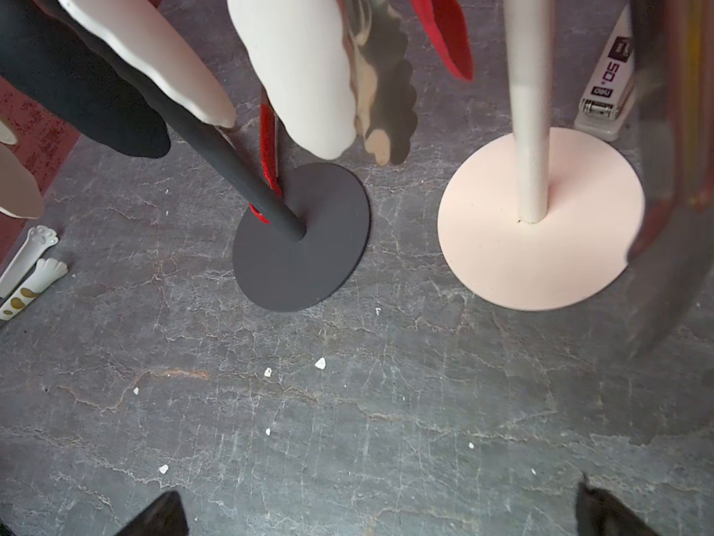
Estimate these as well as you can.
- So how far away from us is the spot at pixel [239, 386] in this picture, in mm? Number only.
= 341
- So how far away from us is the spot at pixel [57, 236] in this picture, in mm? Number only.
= 534
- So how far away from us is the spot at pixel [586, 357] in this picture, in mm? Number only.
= 247
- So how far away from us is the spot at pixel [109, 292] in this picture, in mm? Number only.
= 452
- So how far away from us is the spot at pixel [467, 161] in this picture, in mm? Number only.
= 331
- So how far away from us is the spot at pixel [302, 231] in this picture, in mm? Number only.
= 368
